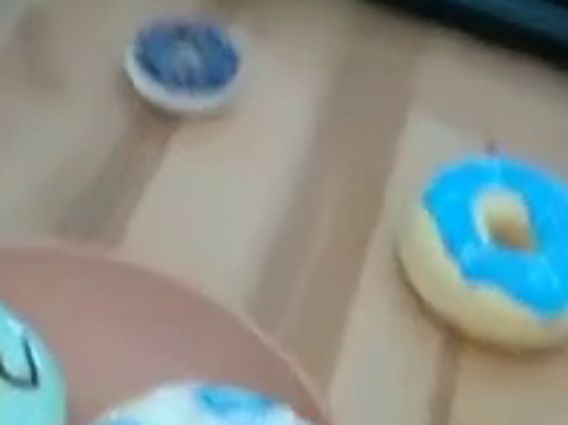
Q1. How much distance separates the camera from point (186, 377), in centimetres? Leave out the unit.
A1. 27.5

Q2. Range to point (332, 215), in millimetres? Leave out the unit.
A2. 360

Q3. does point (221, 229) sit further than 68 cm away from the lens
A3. No

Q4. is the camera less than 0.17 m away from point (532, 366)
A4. No

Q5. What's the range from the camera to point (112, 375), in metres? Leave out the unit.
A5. 0.271

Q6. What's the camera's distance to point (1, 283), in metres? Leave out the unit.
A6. 0.273

